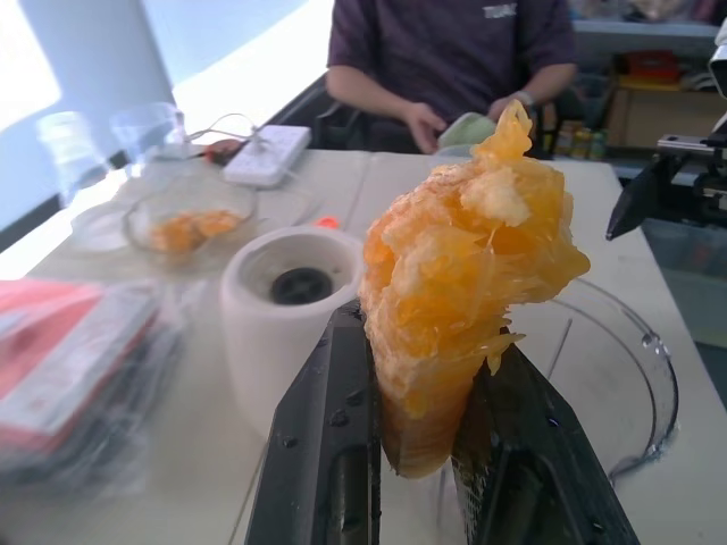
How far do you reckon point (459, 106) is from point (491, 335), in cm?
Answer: 100 cm
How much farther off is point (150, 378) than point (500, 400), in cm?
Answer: 30 cm
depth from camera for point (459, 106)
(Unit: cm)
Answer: 97 cm
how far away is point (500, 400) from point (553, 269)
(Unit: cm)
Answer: 2 cm
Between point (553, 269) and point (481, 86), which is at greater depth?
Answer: Point (481, 86)
